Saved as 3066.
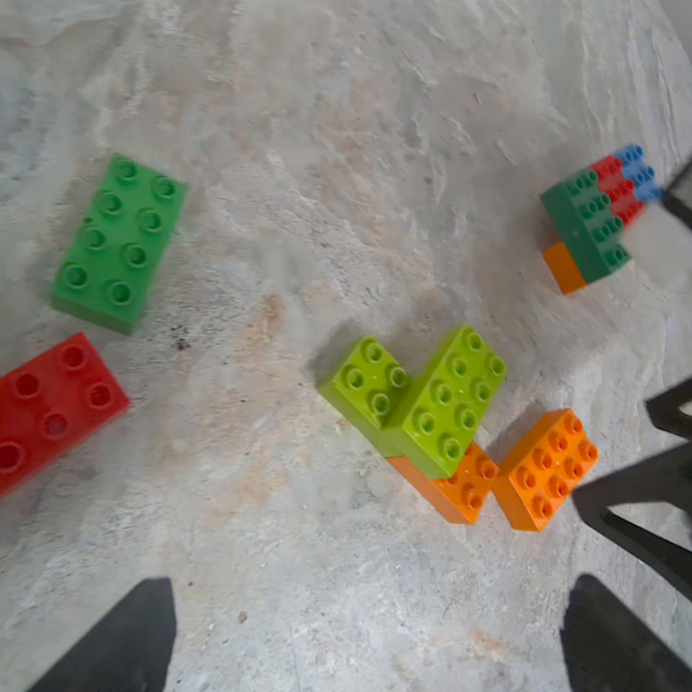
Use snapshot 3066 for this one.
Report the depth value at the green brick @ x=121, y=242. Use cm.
20.0
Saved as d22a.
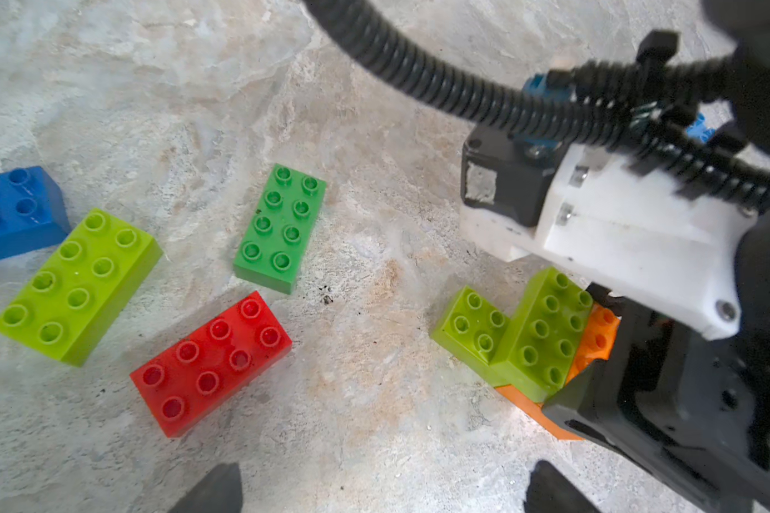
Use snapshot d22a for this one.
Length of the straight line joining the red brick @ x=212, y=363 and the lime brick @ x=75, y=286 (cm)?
6.8
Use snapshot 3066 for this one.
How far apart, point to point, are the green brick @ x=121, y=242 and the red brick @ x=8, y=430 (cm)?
7.3
